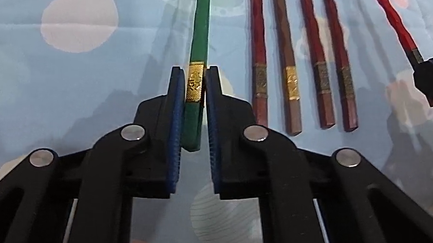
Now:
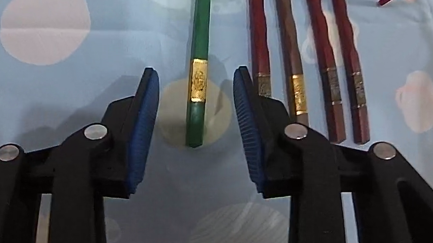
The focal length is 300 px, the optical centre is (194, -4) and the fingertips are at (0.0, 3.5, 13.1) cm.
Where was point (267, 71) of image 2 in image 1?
[263, 63]
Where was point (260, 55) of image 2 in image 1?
[258, 51]
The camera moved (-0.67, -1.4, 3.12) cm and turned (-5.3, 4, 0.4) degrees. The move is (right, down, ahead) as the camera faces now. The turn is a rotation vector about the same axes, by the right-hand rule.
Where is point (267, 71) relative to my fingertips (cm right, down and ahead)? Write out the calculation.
Same point in image 1: (263, 63)
Lens distortion: small
With the camera's turn undone = (263, 63) rotated by (5.3, -4, -0.4) degrees = (241, 33)
Parallax in y = 33 - 71 = -38 px
Pixels from centre = 33 - (-4) = 37 px
Depth = (focal length * move down - pixels from centre * move ahead) / parallax = (300 * (-1.4) - 37 * 3.12) / (-38) = (-420 - 115.44) / (-38) = -535.44 / (-38) = 14.1 cm
Right of the camera ≈ 3.6 cm
Down from the camera ≈ 3.7 cm
Offset = (right, down, depth) - fingertips = (3.6, 3.7, 14.1) - (0.0, 3.5, 13.1) = (3.6, 0.2, 1.0) cm
Between the fingers? maybe
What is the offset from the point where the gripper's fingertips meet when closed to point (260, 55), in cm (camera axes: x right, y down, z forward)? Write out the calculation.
Same point in image 1: (258, 51)
Lens distortion: small
With the camera's turn undone = (258, 51) rotated by (5.3, -4, -0.4) degrees = (236, 22)
Parallax in y = 22 - 55 = -33 px
Pixels from centre = 22 - (-4) = 26 px
Depth = (focal length * move down - pixels from centre * move ahead) / parallax = (300 * (-1.4) - 26 * 3.12) / (-33) = (-420 - 81.12) / (-33) = -501.12 / (-33) = 15.2 cm
Right of the camera ≈ 3.5 cm
Down from the camera ≈ 3.1 cm
Offset = (right, down, depth) - fingertips = (3.5, 3.1, 15.2) - (0.0, 3.5, 13.1) = (3.5, -0.4, 2.1) cm
Between the fingers? no
